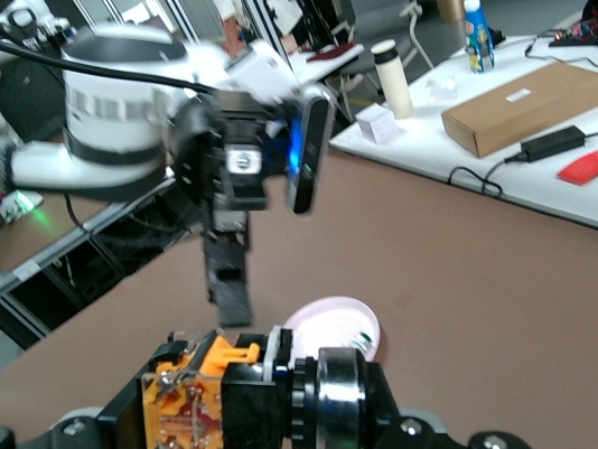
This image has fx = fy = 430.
- point [530, 225] or point [216, 53] in front: Point [216, 53].
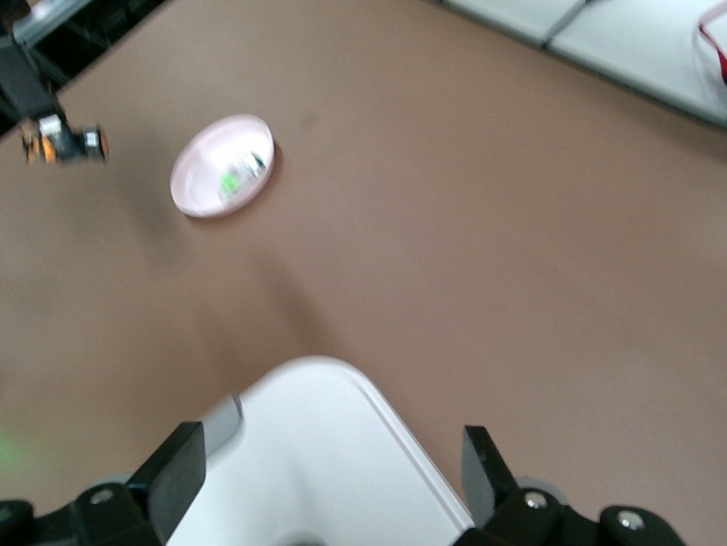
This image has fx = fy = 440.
- point [105, 196] or point [474, 313] in front: Point [474, 313].
